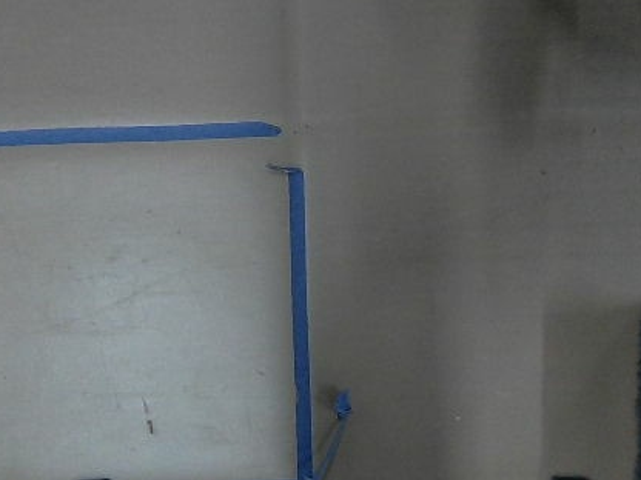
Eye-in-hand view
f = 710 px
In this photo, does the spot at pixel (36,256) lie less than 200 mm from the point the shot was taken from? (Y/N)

N

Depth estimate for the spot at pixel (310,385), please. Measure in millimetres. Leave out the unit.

474

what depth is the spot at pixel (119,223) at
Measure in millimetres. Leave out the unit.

460

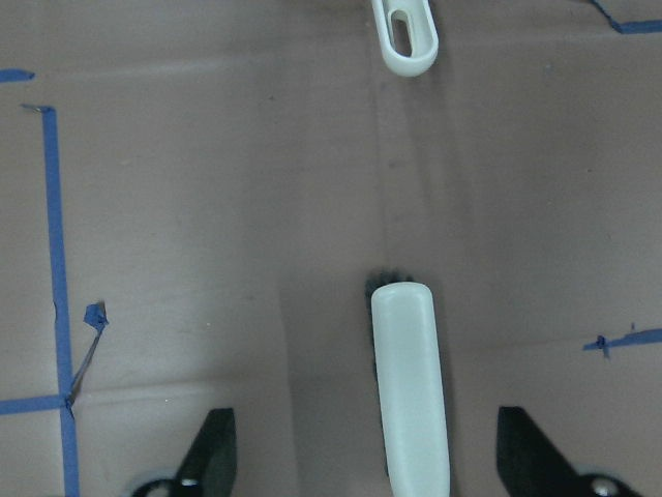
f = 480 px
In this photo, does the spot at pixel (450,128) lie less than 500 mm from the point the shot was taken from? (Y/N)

Y

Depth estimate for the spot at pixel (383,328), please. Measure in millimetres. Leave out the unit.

293

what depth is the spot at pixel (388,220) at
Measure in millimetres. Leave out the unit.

354

